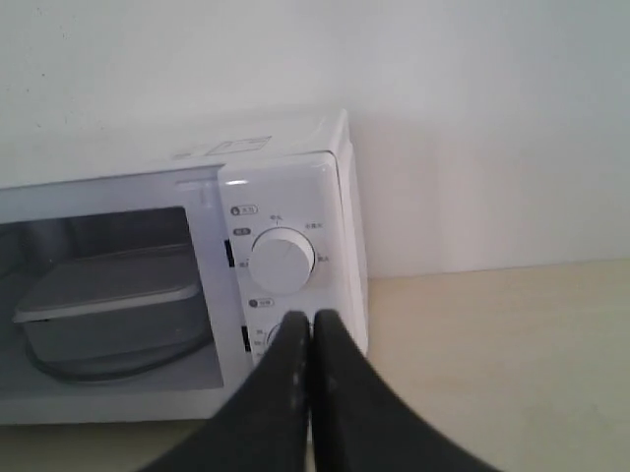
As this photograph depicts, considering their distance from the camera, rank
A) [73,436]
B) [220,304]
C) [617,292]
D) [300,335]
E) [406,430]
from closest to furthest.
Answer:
1. [406,430]
2. [300,335]
3. [220,304]
4. [73,436]
5. [617,292]

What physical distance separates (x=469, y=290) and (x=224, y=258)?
38.8 cm

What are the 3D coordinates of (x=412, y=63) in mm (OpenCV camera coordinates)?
(125, -192, 611)

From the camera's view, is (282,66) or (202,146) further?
(282,66)

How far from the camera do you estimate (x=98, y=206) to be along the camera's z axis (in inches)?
15.28

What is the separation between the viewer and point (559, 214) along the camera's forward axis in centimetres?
65.8

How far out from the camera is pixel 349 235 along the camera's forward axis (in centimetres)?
38.1

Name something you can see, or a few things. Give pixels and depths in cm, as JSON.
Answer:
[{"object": "dials", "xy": [283, 260], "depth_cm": 33.5}]

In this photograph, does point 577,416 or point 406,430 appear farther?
point 577,416

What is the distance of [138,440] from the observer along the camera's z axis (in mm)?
469

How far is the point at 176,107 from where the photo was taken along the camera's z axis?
2.174 feet

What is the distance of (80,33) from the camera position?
2.113 ft

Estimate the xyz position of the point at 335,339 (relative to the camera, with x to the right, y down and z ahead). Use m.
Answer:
(0.004, 0.025, 0.099)

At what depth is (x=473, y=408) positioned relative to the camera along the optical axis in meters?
0.45

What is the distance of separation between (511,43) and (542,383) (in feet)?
1.28

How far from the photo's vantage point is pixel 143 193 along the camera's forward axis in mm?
380

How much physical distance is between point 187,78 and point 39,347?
368mm

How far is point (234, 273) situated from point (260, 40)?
353 mm
